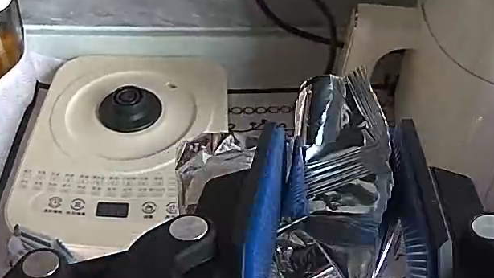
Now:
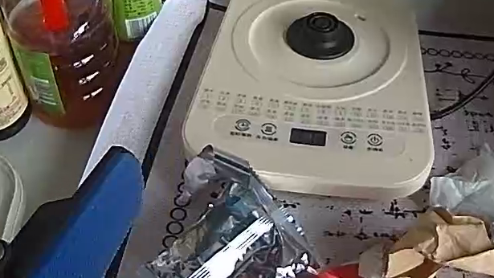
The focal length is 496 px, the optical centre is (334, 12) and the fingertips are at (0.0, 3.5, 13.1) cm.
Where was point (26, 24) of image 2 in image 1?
out of view
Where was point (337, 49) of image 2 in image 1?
[144, 120]
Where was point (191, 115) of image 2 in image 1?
[12, 196]
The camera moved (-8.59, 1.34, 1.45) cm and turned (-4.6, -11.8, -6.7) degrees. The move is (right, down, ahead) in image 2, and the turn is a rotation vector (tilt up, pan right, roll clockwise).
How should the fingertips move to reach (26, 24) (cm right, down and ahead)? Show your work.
Same point in image 1: out of view, so can't triangulate
Depth by eye ≈ 27.8 cm
Right of the camera ≈ -20.1 cm
Down from the camera ≈ 0.8 cm
From the fingertips = (right, down, depth) − fingertips = (-20.1, 0.8, 27.8) − (0.0, 3.5, 13.1) = (-20.1, -2.7, 14.7) cm
Between the fingers? no
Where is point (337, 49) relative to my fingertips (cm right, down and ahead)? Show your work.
Same point in image 1: (144, 120)
Lens distortion: too large to triangulate
Depth by eye ≈ 39.8 cm
Right of the camera = (x − centre x) × depth ÷ focal length = (337 − 334) × 39.8 ÷ 496 = 0.2 cm
Down from the camera = (y − centre y) × depth ÷ focal length = (49 − 12) × 39.8 ÷ 496 = 3.0 cm
From the fingertips = (right, down, depth) − fingertips = (0.2, 3.0, 39.8) − (0.0, 3.5, 13.1) = (0.2, -0.5, 26.7) cm
Between the fingers? no
